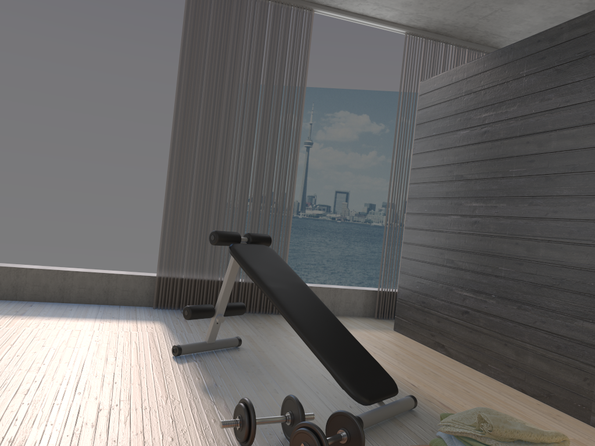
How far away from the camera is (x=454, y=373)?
3.24 meters

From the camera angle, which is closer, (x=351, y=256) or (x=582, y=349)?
(x=582, y=349)

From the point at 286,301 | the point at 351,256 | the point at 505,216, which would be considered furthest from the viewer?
the point at 351,256

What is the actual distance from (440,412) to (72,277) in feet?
9.86

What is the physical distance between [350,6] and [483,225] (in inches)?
91.4

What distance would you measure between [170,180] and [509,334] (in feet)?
9.20

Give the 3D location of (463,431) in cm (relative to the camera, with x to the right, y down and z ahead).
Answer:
(60, 75, 186)

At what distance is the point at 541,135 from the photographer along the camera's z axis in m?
3.03

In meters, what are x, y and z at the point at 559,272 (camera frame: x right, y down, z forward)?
(1.43, 0.27, 2.81)

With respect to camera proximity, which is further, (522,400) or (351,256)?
(351,256)

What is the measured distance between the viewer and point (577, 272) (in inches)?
106

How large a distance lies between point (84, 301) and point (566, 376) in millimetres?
3445

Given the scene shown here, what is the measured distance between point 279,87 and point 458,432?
3379 mm

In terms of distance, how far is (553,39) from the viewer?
9.89 feet

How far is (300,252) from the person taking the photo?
34382mm

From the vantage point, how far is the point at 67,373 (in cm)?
249

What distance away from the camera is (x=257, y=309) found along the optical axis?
4514 mm

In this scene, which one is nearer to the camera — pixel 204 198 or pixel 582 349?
pixel 582 349

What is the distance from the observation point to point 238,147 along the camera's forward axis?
14.4ft

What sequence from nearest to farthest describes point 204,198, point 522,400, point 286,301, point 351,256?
1. point 286,301
2. point 522,400
3. point 204,198
4. point 351,256

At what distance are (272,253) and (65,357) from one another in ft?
4.06

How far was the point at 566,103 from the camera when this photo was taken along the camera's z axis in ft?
9.44

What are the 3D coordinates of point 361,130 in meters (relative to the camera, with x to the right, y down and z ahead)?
(4.16, -6.06, 33.68)
